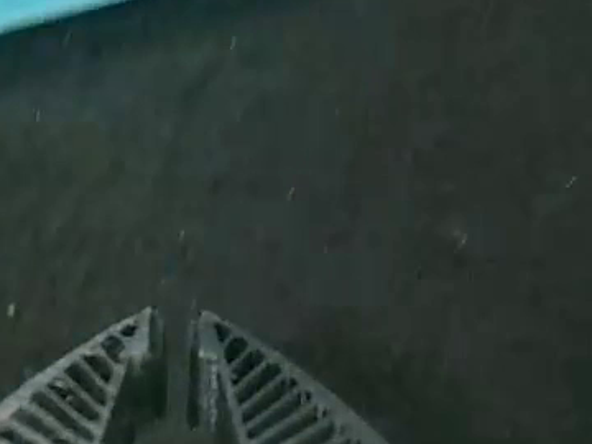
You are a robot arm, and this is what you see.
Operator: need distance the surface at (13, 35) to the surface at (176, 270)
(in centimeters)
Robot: About 6.9 centimeters.
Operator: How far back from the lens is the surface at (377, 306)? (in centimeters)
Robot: About 17.2 centimeters.
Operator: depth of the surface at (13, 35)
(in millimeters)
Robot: About 173 millimeters.
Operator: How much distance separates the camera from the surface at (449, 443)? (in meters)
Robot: About 0.167 meters.
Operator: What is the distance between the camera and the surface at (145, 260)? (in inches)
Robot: About 6.5 inches.
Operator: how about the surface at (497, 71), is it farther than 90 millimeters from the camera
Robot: Yes.
